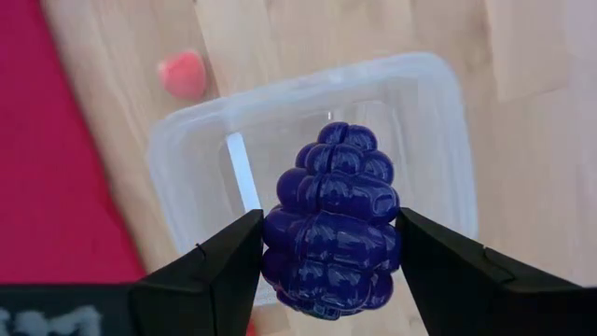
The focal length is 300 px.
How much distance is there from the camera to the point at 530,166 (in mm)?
217

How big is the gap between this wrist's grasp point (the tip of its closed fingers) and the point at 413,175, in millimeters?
131

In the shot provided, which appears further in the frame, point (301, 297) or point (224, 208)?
point (224, 208)

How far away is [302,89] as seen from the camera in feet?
0.530

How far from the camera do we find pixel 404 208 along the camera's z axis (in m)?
0.103

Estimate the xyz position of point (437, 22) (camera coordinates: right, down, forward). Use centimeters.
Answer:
(9.1, -9.8, 19.9)

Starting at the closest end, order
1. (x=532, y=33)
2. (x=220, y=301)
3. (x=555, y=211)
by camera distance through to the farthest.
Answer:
(x=220, y=301) < (x=532, y=33) < (x=555, y=211)

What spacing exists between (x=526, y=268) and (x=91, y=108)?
0.253 metres

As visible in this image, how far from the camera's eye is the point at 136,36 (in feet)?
0.664

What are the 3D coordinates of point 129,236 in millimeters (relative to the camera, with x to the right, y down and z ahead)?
(-130, 51, 228)

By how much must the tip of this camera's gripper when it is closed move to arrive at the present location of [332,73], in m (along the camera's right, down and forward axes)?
(0.007, -0.070, 0.051)

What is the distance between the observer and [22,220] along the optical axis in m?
0.226

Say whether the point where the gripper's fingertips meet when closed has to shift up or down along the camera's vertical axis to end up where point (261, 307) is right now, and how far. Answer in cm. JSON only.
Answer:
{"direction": "down", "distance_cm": 9.1}

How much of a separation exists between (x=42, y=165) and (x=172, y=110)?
0.104 metres

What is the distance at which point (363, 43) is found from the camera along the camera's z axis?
0.202m

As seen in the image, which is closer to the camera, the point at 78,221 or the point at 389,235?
the point at 389,235

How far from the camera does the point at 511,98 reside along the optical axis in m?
0.207

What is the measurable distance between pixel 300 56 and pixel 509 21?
14.0 cm

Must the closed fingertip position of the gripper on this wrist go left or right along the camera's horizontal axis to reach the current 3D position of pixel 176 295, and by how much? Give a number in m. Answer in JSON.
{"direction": "left", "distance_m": 0.030}

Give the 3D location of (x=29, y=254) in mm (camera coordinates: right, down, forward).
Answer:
(-210, 66, 232)

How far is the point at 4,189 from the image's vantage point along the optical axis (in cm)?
22.1

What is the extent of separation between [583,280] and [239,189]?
0.906 ft

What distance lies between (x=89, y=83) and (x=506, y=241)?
32.6cm

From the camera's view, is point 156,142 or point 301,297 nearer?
point 301,297

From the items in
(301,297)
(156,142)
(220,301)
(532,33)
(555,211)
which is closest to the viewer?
(220,301)

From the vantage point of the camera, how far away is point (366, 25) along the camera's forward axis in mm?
200

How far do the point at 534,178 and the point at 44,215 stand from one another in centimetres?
36.5
